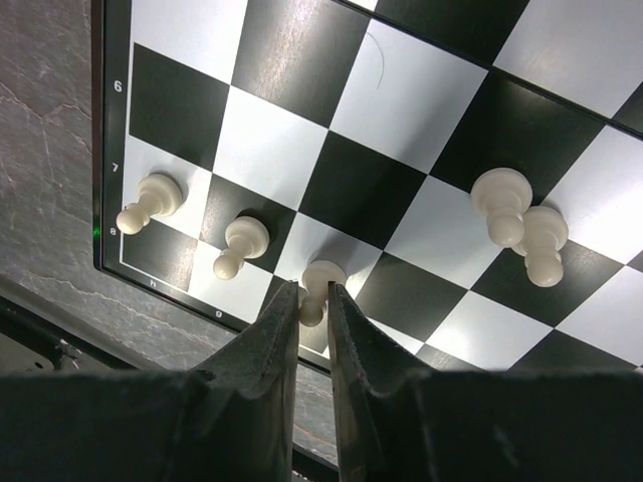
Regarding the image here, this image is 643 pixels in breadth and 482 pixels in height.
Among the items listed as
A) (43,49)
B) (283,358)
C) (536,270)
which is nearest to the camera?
(283,358)

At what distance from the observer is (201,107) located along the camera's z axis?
0.13 m

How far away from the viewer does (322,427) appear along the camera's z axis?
248 millimetres

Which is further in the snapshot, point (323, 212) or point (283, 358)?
point (323, 212)

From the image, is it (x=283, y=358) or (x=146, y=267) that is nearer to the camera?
(x=283, y=358)

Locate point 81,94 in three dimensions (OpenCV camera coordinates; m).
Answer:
(-0.090, -0.055, 0.161)

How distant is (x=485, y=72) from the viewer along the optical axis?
0.347 feet

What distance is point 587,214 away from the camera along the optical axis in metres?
0.12

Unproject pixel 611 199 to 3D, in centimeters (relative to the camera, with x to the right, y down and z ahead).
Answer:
(7.7, -1.1, 11.5)

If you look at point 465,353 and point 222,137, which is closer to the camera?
point 222,137

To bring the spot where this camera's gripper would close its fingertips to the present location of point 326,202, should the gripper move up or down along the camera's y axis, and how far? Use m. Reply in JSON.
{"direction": "up", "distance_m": 0.030}

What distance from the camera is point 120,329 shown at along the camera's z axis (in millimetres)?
246

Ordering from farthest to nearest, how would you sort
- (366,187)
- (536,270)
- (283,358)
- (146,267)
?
1. (146,267)
2. (366,187)
3. (536,270)
4. (283,358)

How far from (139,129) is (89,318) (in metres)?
0.15

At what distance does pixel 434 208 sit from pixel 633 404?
0.332ft

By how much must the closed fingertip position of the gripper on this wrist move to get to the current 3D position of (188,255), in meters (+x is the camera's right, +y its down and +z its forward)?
(-0.050, -0.012, 0.021)

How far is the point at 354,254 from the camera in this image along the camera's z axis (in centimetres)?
14.9

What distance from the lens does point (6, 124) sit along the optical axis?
0.587ft

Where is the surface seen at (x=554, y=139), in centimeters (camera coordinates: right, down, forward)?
(5.9, -2.6, 11.0)

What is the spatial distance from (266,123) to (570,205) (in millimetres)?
89

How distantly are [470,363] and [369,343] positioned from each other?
0.09 meters

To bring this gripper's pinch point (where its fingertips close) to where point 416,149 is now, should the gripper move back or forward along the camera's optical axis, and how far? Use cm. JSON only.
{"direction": "back", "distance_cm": 2.8}

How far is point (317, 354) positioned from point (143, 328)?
4.39 inches

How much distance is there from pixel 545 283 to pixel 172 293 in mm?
145

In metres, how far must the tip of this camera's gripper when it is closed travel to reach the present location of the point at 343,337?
0.05

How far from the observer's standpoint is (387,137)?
0.399 ft

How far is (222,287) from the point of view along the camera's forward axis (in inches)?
6.95
